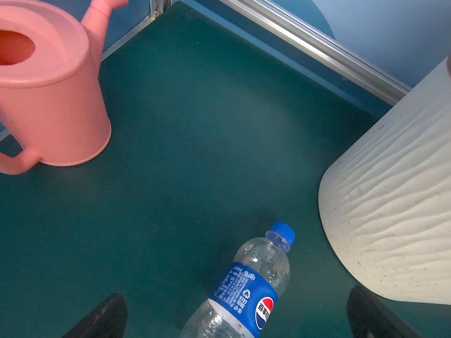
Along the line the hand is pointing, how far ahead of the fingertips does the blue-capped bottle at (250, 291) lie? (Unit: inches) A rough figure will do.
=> Around 3 inches to go.
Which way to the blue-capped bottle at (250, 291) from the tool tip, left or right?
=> Right!
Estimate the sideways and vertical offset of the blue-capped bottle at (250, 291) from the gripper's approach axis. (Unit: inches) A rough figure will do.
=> Go 1 inch to the right and 4 inches down.
